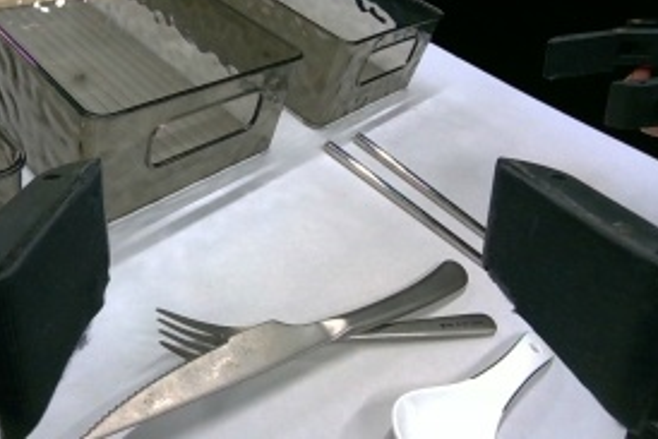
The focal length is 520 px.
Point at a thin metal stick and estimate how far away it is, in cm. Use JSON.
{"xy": [368, 145], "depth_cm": 40.4}
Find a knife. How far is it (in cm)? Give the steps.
Position in the image: (277, 341)
Edges: (261, 324), (278, 363)
Apparent size = √((278 - 261)² + (363 - 324)²) = 43 px
Actual size ≈ 1.8 cm
Depth = focal length × actual size / apparent size = 520 × 1.8 / 43 = 21.8 cm
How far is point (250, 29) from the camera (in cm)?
35.0
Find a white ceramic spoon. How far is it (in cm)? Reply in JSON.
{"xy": [450, 411], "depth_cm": 23.5}
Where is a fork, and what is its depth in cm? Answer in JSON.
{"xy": [195, 337], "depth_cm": 24.1}
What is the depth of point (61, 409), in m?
0.204
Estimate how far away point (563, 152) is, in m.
0.477
